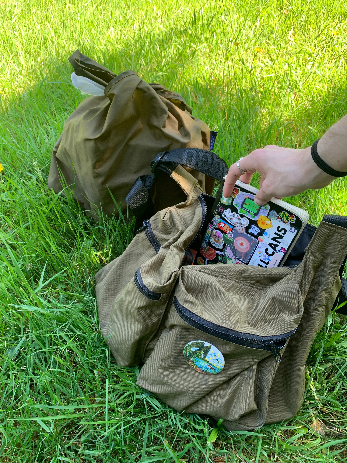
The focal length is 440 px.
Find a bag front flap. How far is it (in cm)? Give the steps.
Position in the image: (241, 300)
Endpoints: (176, 289), (303, 309)
Apparent size = √((303 - 176)² + (309 - 289)²) = 129 px
True size ≈ 17.4 cm
Distance from the camera = focal length · true size / apparent size = 440 · 17.4 / 129 = 59.3 cm
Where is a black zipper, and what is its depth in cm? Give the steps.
Position in the image: (234, 335)
Endpoints: (177, 312), (282, 347)
Apparent size = √((282 - 177)² + (347 - 312)²) = 111 px
True size ≈ 14.3 cm
Distance from the camera = focal length · true size / apparent size = 440 · 14.3 / 111 = 56.7 cm
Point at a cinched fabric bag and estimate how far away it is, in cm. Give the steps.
Position in the image: (121, 139)
Endpoints: (49, 187), (181, 97)
Apparent size = √((181 - 49)² + (187 - 97)²) = 160 px
True size ≈ 28.2 cm
Distance from the camera = focal length · true size / apparent size = 440 · 28.2 / 160 = 77.5 cm
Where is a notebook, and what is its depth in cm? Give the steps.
Position in the image: (249, 230)
Endpoints: (195, 247), (307, 221)
Apparent size = √((307 - 195)² + (247 - 221)²) = 115 px
True size ≈ 17.5 cm
Distance from the camera = focal length · true size / apparent size = 440 · 17.5 / 115 = 67.0 cm
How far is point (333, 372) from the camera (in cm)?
66.8
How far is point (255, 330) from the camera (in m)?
0.573
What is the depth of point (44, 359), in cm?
68.0
